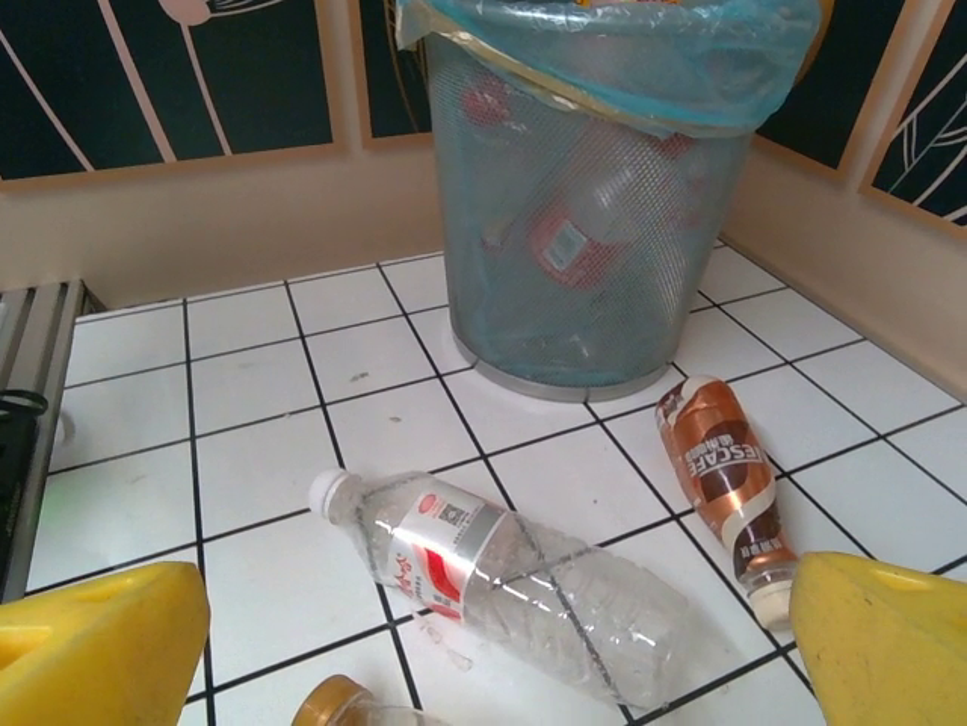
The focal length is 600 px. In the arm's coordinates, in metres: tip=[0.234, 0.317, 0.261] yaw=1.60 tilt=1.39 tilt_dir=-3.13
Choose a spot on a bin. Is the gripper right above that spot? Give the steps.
Bin: at (585, 195)
Spot straight below the gripper: below the image
Offset right in the image ≈ 0.063 m
Offset up in the image ≈ 0.290 m
Image right, in the arm's axes = (cos(yaw), sin(yaw)) = (cos(1.60), sin(1.60)) = (-0.029, 1.000)
Image up, in the arm's axes = (-sin(yaw), cos(yaw)) = (-1.000, -0.029)
Move = offset right × image right + offset up × image up = 0.063 × (-0.029, 1.000) + 0.290 × (-1.000, -0.029) = (-0.292, 0.055) m
Target = tip + move = (0.234, 0.317) + (-0.292, 0.055) = (-0.058, 0.372) m
Distance to move = √((-0.292)² + 0.055²) = 0.297 m
Lined up (within 0.02 m)? 0.297 ≥ 0.02, so no
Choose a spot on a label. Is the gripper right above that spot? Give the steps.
Label: at (441, 537)
Spot straight below the gripper: below the image
Offset right in the image ≈ -0.017 m
Offset up in the image ≈ 0.148 m
Image right, in the arm's axes = (cos(yaw), sin(yaw)) = (cos(1.60), sin(1.60)) = (-0.029, 1.000)
Image up, in the arm's axes = (-sin(yaw), cos(yaw)) = (-1.000, -0.029)
Move = offset right × image right + offset up × image up = -0.017 × (-0.029, 1.000) + 0.148 × (-1.000, -0.029) = (-0.148, -0.021) m
Target = tip + move = (0.234, 0.317) + (-0.148, -0.021) = (0.086, 0.296) m
Distance to move = √((-0.148)² + (-0.021)²) = 0.149 m
Lined up (within 0.02 m)? 0.149 ≥ 0.02, so no
